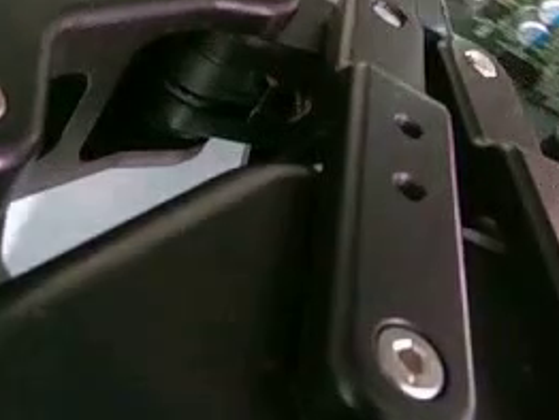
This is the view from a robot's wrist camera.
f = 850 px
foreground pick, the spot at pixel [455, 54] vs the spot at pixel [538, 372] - the spot at pixel [538, 372]
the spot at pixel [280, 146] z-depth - 11.8 centimetres
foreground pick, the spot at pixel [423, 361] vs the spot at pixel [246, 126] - the spot at pixel [423, 361]
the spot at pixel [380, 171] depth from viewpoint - 8.9 centimetres
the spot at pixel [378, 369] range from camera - 6.8 centimetres
